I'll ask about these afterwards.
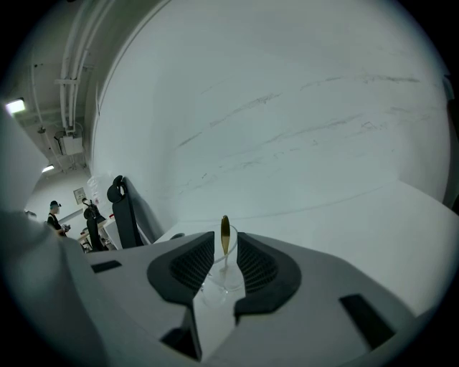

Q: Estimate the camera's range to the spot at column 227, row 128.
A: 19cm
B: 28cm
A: B: 28cm
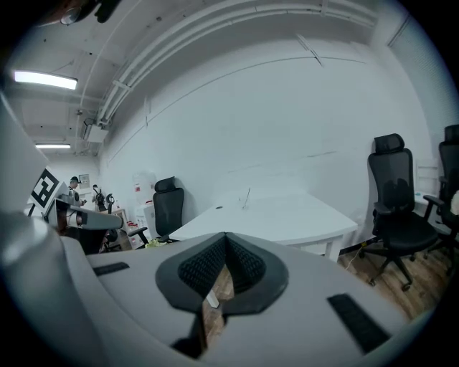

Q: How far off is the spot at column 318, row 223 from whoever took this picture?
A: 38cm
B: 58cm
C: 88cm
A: A: 38cm
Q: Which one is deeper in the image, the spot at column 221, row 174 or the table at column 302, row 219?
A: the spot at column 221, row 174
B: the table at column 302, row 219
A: A: the spot at column 221, row 174
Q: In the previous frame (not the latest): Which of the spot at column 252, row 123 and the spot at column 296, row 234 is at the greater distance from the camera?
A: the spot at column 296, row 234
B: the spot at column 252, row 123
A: B: the spot at column 252, row 123
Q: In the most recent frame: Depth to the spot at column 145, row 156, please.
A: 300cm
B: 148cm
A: B: 148cm
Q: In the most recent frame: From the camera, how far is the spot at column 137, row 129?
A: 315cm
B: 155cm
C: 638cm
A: B: 155cm
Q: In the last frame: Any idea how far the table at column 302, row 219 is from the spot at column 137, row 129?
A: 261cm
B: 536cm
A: A: 261cm
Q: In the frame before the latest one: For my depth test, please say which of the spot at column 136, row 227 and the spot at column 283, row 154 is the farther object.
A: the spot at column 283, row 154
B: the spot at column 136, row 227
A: B: the spot at column 136, row 227
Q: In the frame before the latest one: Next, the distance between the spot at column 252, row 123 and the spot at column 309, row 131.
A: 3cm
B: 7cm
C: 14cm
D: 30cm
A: C: 14cm
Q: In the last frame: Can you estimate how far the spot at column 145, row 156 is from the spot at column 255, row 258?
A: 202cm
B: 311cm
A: A: 202cm
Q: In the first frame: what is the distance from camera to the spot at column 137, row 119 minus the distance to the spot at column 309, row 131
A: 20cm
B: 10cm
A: A: 20cm
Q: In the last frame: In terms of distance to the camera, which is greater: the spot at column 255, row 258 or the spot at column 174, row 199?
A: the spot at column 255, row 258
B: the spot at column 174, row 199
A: B: the spot at column 174, row 199
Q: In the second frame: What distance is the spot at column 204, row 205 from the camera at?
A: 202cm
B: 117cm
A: B: 117cm
